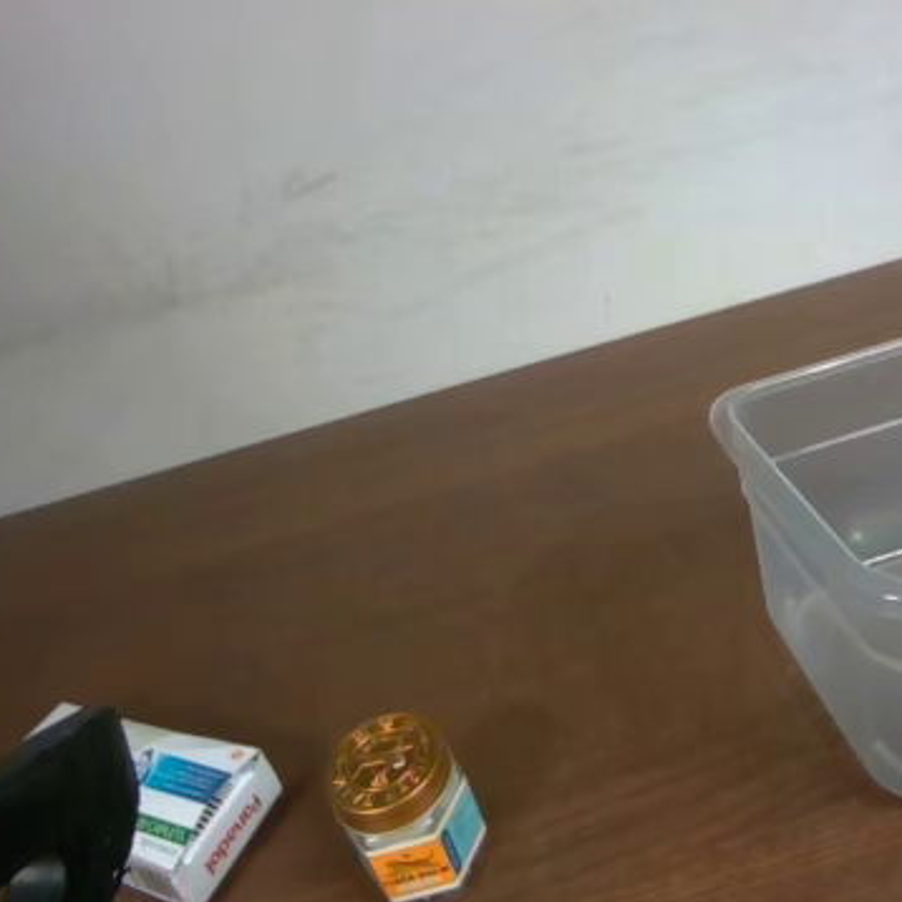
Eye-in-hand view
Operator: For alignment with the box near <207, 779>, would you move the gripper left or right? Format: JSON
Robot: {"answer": "left"}
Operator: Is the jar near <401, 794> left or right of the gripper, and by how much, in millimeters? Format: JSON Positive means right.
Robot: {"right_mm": -41}
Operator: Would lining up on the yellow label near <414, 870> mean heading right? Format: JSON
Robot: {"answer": false}
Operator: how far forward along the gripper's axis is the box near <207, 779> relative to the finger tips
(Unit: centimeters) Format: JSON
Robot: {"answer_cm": 14.7}
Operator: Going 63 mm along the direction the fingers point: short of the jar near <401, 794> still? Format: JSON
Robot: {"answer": true}
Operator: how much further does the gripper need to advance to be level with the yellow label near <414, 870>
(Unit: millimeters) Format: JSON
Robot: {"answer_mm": 106}
